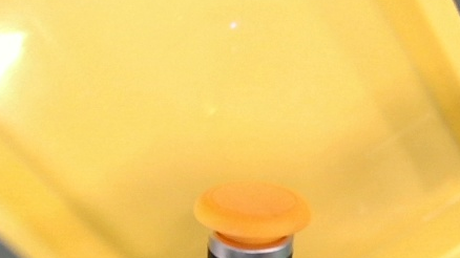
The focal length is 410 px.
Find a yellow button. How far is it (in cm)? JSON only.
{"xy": [250, 213], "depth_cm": 13.0}
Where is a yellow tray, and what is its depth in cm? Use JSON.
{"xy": [121, 66], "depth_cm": 22.2}
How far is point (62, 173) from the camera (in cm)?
24.1
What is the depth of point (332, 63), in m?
0.229
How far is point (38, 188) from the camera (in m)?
0.239
